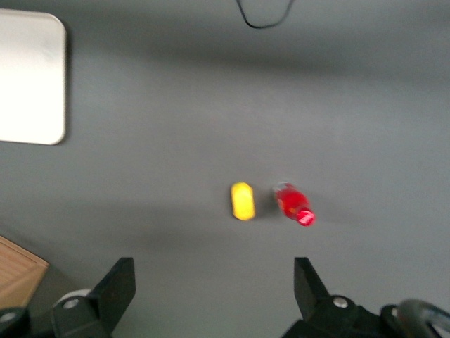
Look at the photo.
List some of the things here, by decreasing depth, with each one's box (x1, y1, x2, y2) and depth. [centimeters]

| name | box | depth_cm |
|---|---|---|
| wooden box | [0, 237, 49, 309] | 56.1 |
| white tray | [0, 9, 66, 145] | 56.1 |
| yellow block | [231, 182, 255, 220] | 55.3 |
| red bottle | [274, 182, 316, 227] | 46.1 |

